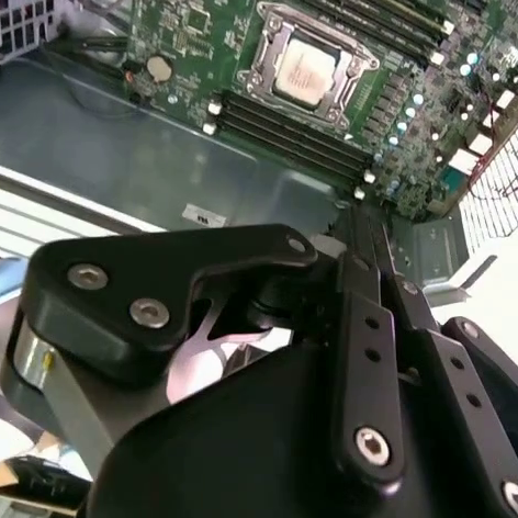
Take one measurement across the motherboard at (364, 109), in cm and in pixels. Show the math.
True span ≈ 29.1 cm
Endpoints: (159, 109), (494, 109)
Span in pixels = 494 − 159 = 335 px
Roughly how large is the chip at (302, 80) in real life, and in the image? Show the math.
True span ≈ 4.5 cm
Endpoints: (293, 99), (318, 49)
Span in pixels = √((318 − 293)² + (99 − 49)²) = 56 px
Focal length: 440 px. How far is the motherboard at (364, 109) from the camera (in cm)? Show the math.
Depth = focal length × true span ÷ span in pixels = 440 × 29.1 ÷ 335 = 38.2 cm
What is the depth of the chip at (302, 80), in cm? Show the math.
Depth = focal length × true span ÷ span in pixels = 440 × 4.5 ÷ 56 = 35.4 cm
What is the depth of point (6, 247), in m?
0.32
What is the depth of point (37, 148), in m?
0.31
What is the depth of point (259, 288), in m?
0.11
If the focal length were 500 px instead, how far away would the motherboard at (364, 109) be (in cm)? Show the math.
Depth = focal length × true span ÷ span in pixels = 500 × 29.1 ÷ 335 = 43.4 cm
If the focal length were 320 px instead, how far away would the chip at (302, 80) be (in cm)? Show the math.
Depth = focal length × true span ÷ span in pixels = 320 × 4.5 ÷ 56 = 25.7 cm
